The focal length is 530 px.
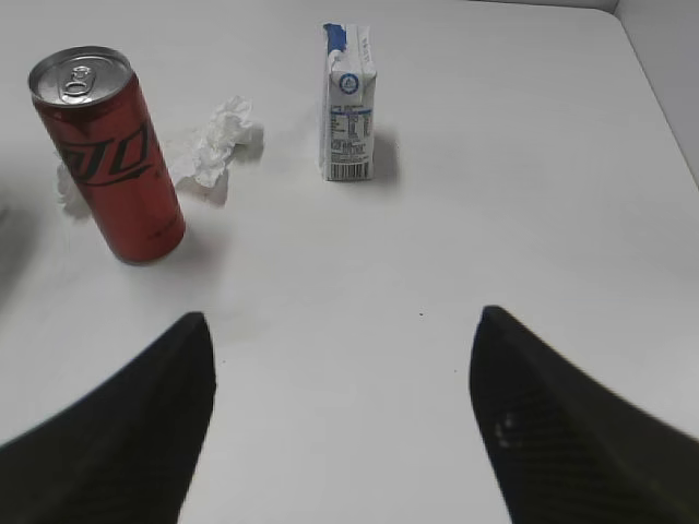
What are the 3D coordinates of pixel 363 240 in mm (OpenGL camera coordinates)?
(8, 1, -402)

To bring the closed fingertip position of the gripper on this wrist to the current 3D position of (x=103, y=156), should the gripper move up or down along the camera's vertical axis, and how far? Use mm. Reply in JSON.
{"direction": "up", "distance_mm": 73}

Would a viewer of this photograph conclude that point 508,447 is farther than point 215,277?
No

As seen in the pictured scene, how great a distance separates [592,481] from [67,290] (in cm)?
37.0

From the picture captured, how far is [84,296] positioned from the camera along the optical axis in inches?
14.26

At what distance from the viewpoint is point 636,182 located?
1.477ft

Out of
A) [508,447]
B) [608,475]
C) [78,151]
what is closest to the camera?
[608,475]

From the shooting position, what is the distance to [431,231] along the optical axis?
40.9cm

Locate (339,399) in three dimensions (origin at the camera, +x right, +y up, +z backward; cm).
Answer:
(-0.8, -9.5, -32.5)

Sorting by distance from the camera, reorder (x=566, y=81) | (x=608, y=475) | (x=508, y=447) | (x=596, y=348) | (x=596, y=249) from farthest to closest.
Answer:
(x=566, y=81) → (x=596, y=249) → (x=596, y=348) → (x=508, y=447) → (x=608, y=475)

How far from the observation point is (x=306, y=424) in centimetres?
31.4

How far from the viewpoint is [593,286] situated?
0.383m

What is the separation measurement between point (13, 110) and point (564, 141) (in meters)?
0.488

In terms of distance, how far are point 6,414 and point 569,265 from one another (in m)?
0.377

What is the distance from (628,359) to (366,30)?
0.291 metres

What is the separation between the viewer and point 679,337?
360mm

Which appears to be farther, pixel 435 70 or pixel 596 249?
pixel 435 70

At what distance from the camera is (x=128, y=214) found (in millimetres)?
340

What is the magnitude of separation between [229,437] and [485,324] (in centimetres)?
24.0

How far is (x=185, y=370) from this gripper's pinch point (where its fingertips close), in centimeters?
3.6

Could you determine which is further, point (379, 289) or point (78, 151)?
point (379, 289)

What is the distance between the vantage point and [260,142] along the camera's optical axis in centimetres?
46.5

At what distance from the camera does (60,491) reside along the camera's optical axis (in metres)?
0.060

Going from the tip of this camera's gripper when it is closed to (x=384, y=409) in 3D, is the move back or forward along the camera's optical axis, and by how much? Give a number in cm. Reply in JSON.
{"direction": "forward", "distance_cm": 20.0}

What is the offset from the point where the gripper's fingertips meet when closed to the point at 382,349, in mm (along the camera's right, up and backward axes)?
(21, -44, -225)

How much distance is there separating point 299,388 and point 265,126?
249 mm

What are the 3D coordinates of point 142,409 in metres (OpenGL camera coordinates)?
(-0.032, -0.026, -0.083)
